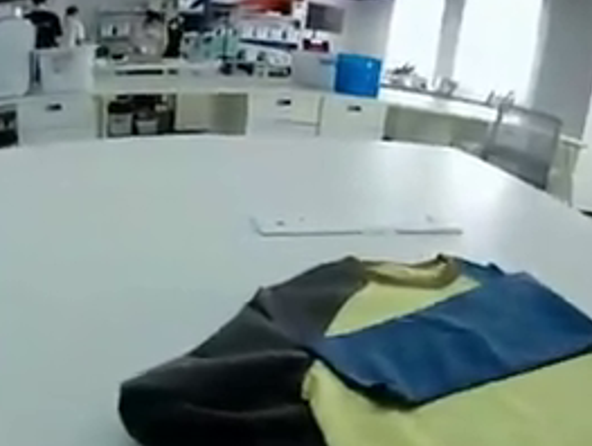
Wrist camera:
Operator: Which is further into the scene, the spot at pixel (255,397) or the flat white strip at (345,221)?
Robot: flat white strip at (345,221)
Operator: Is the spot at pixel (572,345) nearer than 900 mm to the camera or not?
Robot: yes
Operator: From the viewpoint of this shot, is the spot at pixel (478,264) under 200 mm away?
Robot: no
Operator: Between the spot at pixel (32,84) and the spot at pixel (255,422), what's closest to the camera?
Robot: spot at pixel (255,422)
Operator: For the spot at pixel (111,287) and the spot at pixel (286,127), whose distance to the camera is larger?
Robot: spot at pixel (286,127)
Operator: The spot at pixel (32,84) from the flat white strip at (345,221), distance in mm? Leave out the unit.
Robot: 2154
